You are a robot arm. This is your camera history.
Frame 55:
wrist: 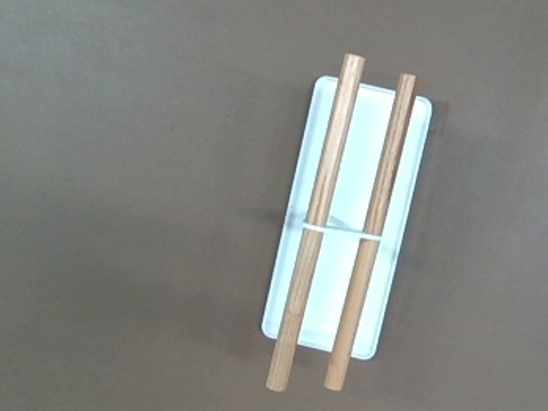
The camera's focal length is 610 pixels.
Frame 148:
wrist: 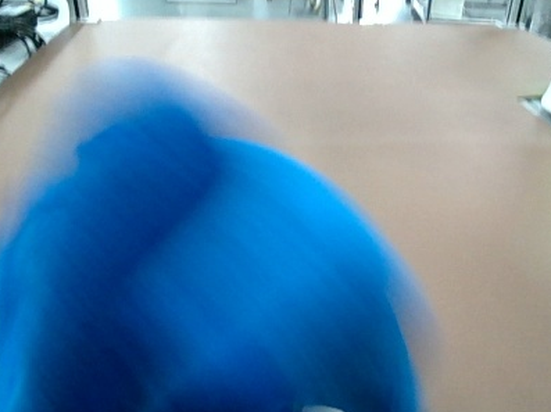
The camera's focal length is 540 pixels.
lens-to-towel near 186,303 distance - 111 mm.
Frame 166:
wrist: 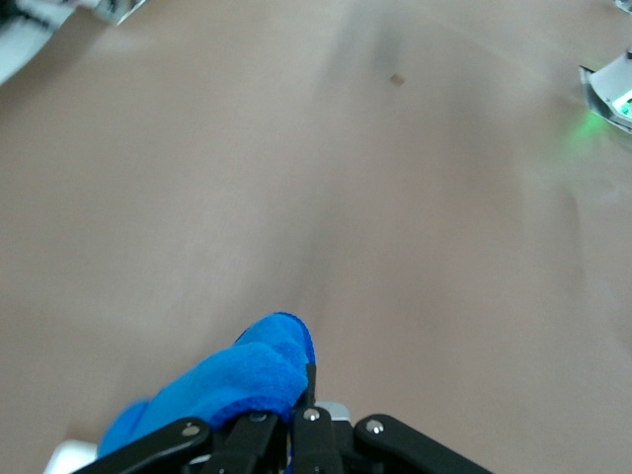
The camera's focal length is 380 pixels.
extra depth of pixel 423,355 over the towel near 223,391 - 337 mm.
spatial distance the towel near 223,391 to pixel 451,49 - 903 mm.
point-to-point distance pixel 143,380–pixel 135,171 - 244 mm.
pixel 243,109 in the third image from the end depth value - 557 mm.
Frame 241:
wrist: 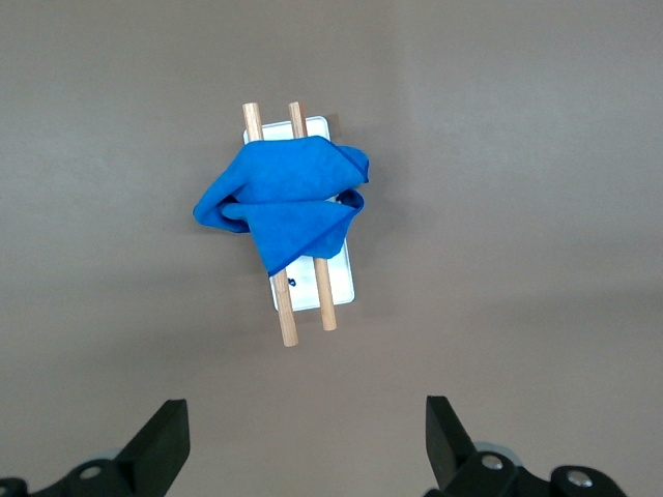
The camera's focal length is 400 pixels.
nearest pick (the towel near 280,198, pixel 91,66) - The towel near 280,198.
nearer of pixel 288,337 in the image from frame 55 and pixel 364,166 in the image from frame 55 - Pixel 288,337 in the image from frame 55.
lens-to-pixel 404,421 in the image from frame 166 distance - 424 mm.
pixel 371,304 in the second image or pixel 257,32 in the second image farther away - Pixel 257,32 in the second image.
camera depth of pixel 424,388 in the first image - 541 mm.
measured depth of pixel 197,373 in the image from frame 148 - 109 mm.
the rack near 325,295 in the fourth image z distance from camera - 429 mm.
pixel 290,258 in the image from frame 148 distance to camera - 124 mm.
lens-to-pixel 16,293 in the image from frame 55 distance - 590 mm.
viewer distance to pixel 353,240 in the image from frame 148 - 134 mm.
